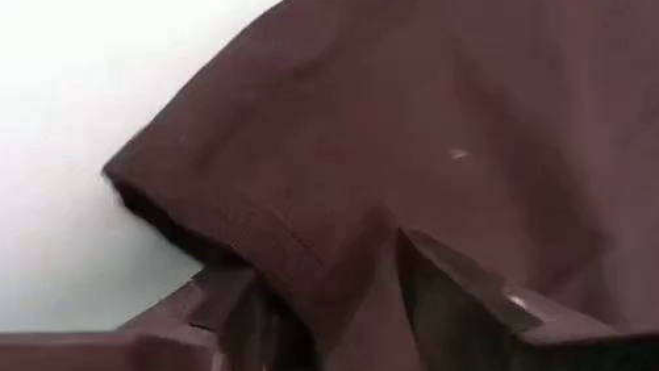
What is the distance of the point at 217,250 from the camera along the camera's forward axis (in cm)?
10.8

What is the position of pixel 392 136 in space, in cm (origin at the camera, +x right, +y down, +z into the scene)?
(2.0, -1.6, 13.7)

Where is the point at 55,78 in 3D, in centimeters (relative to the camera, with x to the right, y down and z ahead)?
(-6.7, -2.6, 9.9)

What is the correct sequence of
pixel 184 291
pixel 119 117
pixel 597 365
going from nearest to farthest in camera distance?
pixel 597 365 → pixel 184 291 → pixel 119 117

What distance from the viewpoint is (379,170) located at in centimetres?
13.4

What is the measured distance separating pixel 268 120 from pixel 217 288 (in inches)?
2.33

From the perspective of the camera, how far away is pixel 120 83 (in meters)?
0.106

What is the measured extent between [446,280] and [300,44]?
0.081 metres

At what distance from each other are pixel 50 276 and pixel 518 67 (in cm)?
16.4

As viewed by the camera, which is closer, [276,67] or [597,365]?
[597,365]

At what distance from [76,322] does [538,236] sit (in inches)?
5.89

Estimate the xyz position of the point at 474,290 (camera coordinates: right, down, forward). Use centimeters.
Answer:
(2.4, 1.7, 7.3)

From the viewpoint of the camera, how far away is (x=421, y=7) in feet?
0.485

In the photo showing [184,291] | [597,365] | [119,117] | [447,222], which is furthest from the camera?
[447,222]

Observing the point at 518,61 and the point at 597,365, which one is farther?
the point at 518,61

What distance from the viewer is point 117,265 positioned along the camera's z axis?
10.1cm

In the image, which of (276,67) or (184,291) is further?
(276,67)

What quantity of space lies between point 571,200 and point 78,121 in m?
0.165

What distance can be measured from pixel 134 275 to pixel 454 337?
7.4 centimetres

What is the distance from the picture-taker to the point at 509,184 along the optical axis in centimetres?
15.6

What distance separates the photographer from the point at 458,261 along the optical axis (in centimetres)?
8.7

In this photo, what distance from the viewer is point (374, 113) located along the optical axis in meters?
0.135

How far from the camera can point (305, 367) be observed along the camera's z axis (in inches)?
4.55
